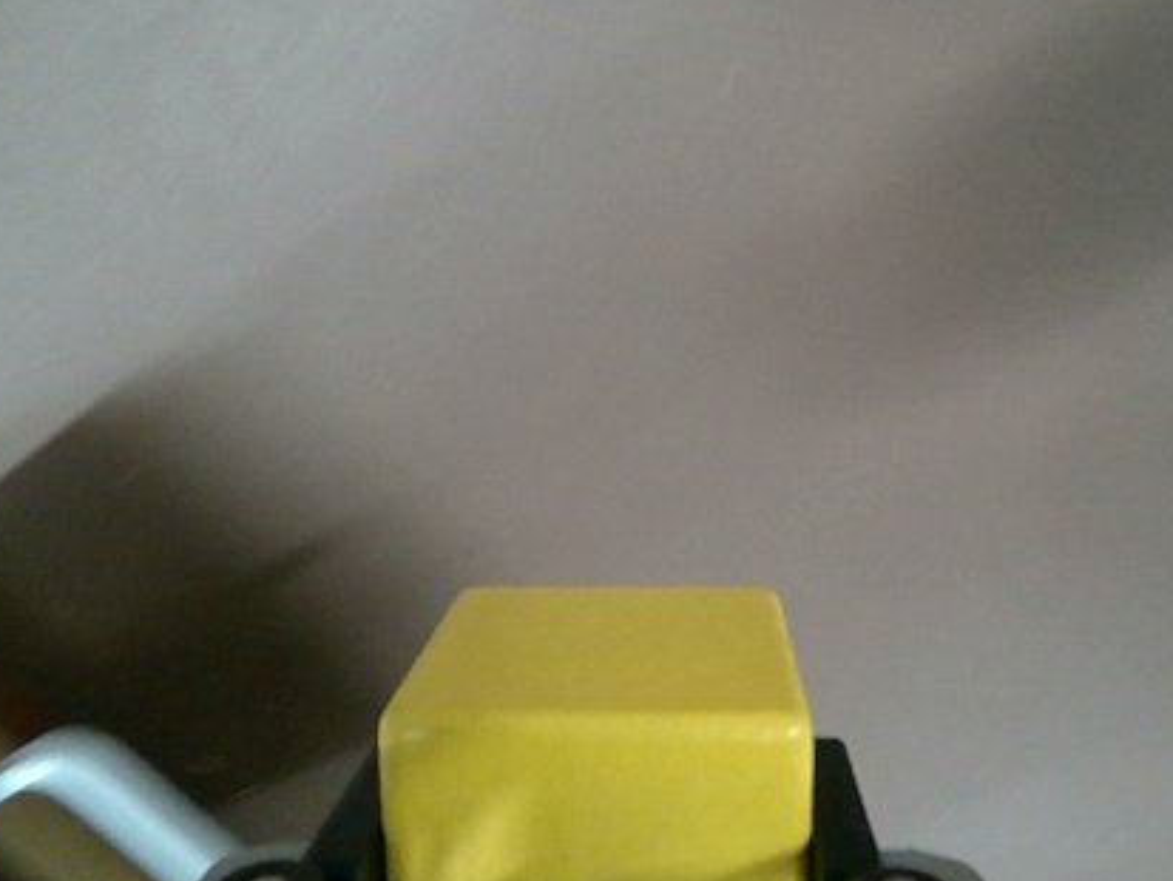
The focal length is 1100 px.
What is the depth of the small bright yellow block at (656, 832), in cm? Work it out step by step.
True span ≈ 4.7 cm
Edge pixels: (387, 832), (808, 832)
Span in the image = 808 - 387 = 421 px
Depth = focal length × true span / span in the image = 1100 × 4.7 / 421 = 12.3 cm
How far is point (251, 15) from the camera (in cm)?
35.1
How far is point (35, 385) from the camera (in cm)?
41.0
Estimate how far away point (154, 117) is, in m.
0.366
